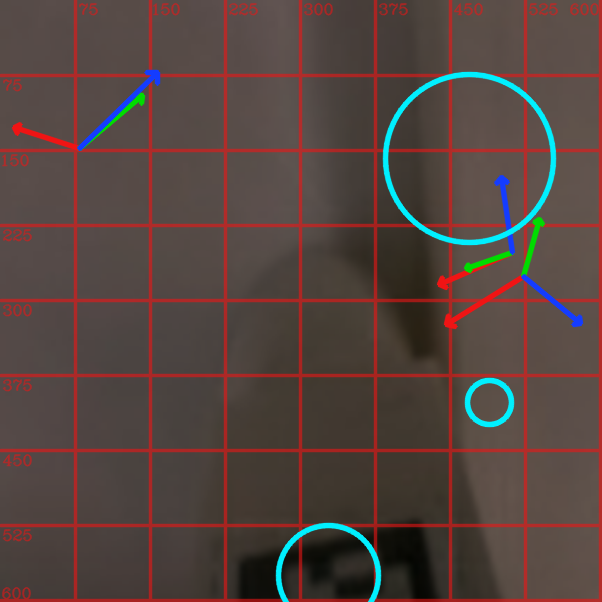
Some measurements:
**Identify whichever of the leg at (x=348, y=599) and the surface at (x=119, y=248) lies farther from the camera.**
The surface at (x=119, y=248)

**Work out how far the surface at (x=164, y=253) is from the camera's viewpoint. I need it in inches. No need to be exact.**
6 inches

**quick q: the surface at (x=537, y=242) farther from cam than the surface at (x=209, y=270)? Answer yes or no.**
No

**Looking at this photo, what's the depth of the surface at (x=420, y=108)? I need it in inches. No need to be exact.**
5 inches

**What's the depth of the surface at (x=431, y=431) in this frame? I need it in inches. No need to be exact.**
4 inches

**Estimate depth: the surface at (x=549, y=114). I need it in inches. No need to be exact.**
4 inches

